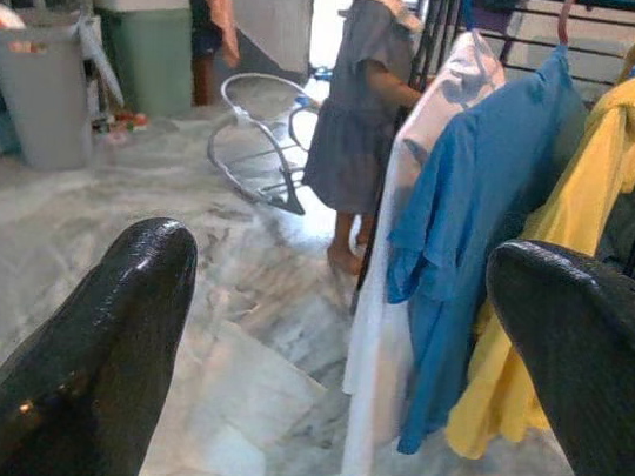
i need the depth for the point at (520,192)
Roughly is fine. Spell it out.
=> Fifty-seven centimetres
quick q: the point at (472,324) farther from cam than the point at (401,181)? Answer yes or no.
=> Yes
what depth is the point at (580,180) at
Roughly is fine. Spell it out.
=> Fifty centimetres
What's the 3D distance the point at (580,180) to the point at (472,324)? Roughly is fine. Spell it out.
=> Twenty-three centimetres
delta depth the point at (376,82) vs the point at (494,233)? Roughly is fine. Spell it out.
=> Forty-five centimetres
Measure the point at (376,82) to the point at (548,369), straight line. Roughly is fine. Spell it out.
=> One hundred one centimetres
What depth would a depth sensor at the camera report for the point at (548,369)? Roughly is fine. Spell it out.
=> Eight centimetres
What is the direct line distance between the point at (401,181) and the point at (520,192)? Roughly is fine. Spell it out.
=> Sixteen centimetres
